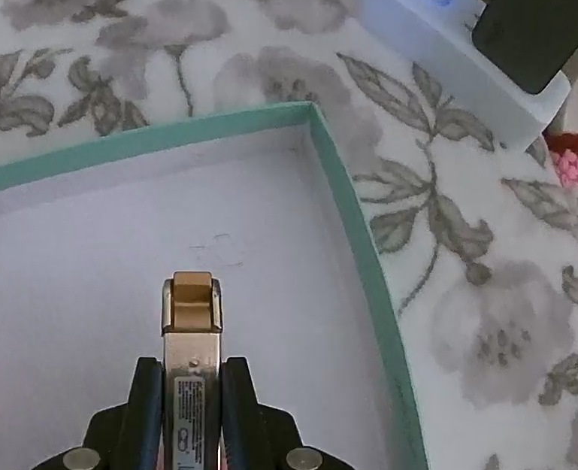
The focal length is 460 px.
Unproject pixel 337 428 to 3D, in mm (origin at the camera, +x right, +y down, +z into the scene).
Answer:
(20, 68, 156)

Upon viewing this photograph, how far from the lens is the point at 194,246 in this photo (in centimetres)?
17.3

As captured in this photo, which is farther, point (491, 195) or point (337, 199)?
point (491, 195)

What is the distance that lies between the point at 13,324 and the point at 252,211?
0.104 m

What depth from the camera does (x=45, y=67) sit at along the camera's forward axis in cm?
18.9

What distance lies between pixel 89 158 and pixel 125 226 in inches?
1.21

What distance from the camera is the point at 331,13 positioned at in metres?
0.230

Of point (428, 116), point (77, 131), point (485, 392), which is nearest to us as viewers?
point (485, 392)

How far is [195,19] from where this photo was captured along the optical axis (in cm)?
21.7

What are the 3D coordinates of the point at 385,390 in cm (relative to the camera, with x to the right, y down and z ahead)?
(3.6, 5.3, 15.5)

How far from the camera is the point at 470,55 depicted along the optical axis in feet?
0.643

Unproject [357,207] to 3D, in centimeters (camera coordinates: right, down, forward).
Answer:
(2.3, -0.9, 15.6)

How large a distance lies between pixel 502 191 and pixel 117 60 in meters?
0.190

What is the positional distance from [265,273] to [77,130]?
0.351 ft

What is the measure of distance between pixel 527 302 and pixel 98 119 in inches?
8.17

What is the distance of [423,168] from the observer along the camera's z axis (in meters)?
0.201

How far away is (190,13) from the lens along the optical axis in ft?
0.717

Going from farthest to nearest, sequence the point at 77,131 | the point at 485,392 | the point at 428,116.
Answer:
1. the point at 428,116
2. the point at 77,131
3. the point at 485,392

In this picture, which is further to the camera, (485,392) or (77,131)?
(77,131)

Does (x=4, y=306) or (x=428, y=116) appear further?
(x=428, y=116)

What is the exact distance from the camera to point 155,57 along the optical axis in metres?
0.201

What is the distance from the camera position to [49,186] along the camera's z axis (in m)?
0.165

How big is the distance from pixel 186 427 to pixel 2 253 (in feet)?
0.375
